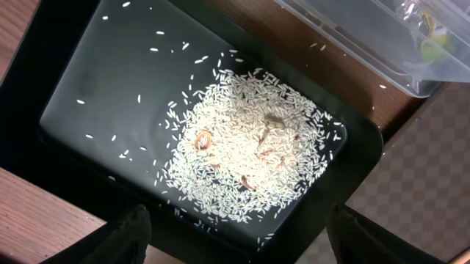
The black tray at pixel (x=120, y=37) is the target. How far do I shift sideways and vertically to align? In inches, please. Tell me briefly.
Jog 3.9 in left and 2.2 in up.

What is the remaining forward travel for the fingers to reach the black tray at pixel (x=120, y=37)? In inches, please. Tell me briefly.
That'd be 5.6 in.

